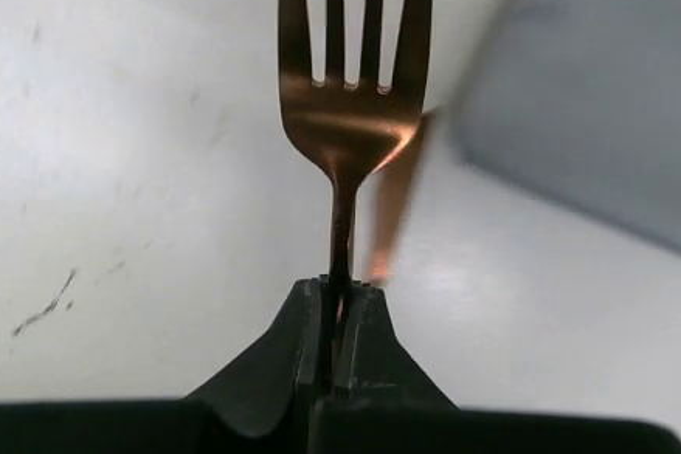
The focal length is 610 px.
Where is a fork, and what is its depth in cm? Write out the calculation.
Position in the image: (349, 127)
Edges: (280, 88), (424, 88)
Size in pixels = 424 - 280 = 144 px
True size ≈ 2.8 cm
Depth = focal length × true size / size in pixels = 610 × 2.8 / 144 = 11.9 cm
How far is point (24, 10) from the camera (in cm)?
19.0
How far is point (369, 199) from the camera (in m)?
0.238
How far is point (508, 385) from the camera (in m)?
0.294
